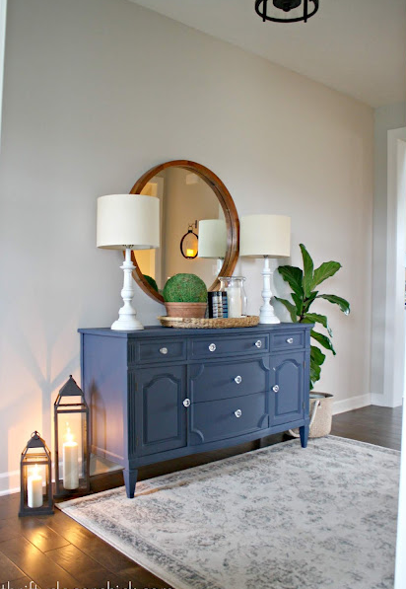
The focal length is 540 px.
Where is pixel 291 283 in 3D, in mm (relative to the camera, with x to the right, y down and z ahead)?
(673, -83, 4147)

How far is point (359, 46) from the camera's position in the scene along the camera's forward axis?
400 cm

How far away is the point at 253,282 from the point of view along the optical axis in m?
4.06

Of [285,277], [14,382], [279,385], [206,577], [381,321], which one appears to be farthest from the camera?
[381,321]

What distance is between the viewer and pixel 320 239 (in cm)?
471

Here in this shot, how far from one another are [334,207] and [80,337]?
9.20 ft

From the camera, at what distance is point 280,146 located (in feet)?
14.2

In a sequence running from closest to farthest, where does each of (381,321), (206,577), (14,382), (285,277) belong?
(206,577) < (14,382) < (285,277) < (381,321)

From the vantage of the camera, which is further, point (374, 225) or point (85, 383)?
point (374, 225)

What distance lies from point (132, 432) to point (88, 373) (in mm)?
498

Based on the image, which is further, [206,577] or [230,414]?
[230,414]

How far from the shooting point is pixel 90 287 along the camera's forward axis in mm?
3112

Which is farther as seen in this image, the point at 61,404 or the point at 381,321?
the point at 381,321

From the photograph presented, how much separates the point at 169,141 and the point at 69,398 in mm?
1726

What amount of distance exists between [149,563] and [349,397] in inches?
134

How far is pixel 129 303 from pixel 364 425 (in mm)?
2410

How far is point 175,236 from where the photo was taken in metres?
3.44

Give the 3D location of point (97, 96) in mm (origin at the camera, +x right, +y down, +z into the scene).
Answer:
(-615, -1149, 3152)

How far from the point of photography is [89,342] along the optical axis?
2.97m

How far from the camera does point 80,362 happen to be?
305cm

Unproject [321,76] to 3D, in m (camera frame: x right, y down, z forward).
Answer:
(1.00, -1.83, 4.56)

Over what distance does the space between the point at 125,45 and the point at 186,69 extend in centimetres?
49

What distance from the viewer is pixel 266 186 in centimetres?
418
